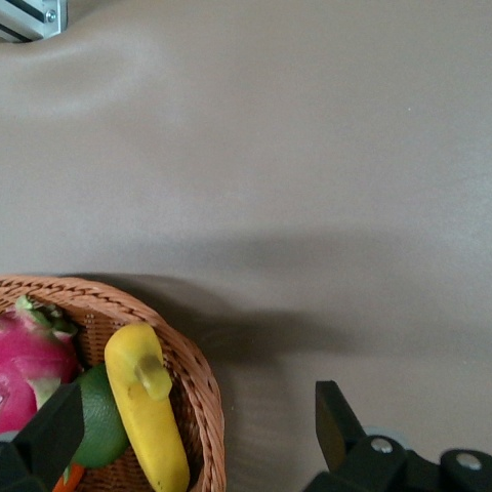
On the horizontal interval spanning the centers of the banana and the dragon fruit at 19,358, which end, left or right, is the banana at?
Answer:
right
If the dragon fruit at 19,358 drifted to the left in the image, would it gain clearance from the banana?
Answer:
yes
